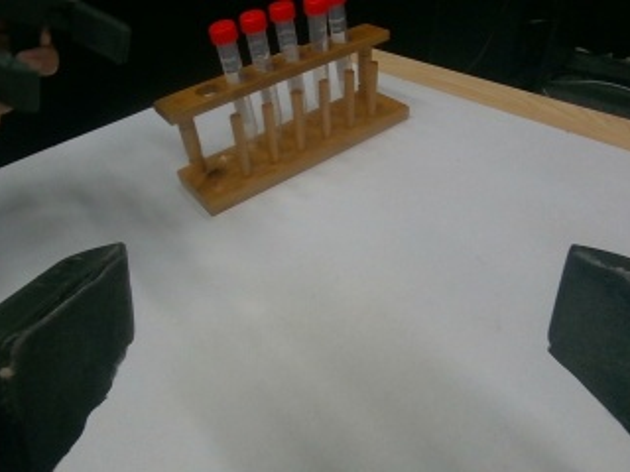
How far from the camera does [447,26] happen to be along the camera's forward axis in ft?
4.709

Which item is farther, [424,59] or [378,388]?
[424,59]

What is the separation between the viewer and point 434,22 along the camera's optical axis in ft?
4.690

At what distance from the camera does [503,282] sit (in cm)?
29.4

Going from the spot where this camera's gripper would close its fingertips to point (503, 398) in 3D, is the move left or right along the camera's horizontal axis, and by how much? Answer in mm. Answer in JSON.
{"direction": "right", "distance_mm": 98}

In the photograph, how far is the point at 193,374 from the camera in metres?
0.257

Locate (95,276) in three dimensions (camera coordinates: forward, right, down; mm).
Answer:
(74, -39, 7)

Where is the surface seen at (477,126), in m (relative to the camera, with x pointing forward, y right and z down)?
(0.439, 0.163, -0.110)

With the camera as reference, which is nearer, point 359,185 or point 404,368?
point 404,368

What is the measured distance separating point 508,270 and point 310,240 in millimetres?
144

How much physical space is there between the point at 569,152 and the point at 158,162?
395 millimetres

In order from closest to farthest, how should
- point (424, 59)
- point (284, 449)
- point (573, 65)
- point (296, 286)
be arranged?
point (284, 449) < point (296, 286) < point (424, 59) < point (573, 65)

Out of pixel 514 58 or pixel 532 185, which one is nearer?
pixel 532 185

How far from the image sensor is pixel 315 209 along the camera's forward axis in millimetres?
364

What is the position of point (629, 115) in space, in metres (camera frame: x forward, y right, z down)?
(1.567, 1.120, -0.433)

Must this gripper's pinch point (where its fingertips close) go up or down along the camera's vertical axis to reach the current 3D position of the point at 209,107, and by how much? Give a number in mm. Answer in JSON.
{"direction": "up", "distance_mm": 111}

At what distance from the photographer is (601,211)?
337 millimetres

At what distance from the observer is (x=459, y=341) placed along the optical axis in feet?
0.866

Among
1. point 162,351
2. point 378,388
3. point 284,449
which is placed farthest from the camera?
point 162,351

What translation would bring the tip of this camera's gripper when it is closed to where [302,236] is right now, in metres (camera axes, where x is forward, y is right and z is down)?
(0.227, -0.014, -0.006)

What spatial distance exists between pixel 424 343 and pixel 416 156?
20.5cm

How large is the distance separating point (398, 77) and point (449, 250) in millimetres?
303

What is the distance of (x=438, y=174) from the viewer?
38.8 cm

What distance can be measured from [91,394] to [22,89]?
0.189m

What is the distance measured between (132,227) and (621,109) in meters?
1.835

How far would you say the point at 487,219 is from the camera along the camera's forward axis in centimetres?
34.0

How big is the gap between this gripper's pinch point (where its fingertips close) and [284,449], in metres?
0.153
